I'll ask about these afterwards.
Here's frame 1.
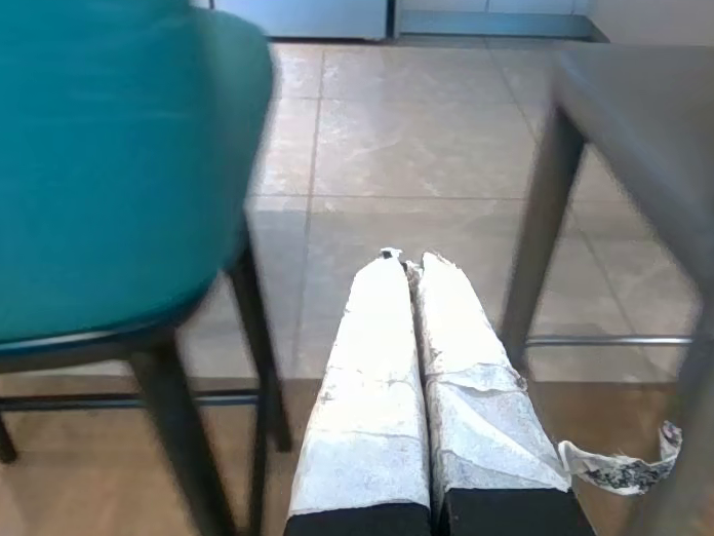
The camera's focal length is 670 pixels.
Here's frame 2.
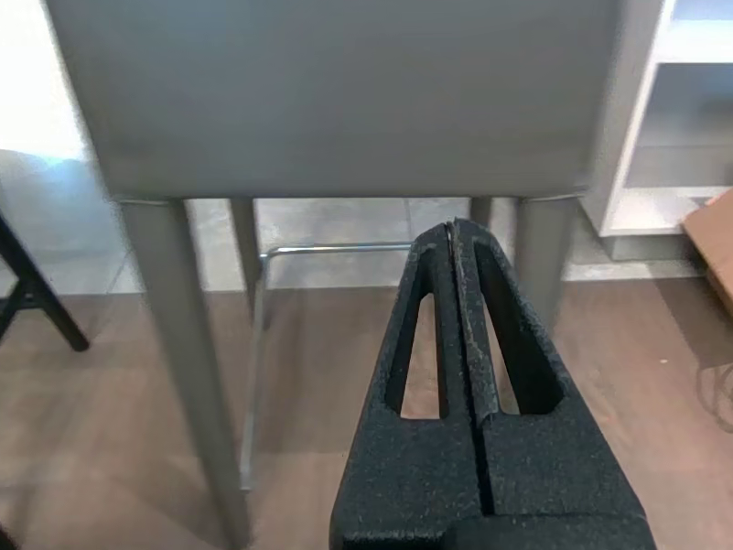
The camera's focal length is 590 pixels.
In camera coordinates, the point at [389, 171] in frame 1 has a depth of 1.71 m.
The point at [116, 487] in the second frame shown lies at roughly 0.88 m from the camera.
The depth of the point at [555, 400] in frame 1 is 1.07 m.
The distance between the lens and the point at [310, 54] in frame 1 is 2.39 m.
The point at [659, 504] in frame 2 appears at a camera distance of 0.82 m.
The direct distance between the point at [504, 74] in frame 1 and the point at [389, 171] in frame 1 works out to 0.81 m.
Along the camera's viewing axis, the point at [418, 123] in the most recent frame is 0.42 m out.
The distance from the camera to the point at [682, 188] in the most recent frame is 1.25 m.
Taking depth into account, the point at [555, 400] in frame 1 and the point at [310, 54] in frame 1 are 1.70 m apart.
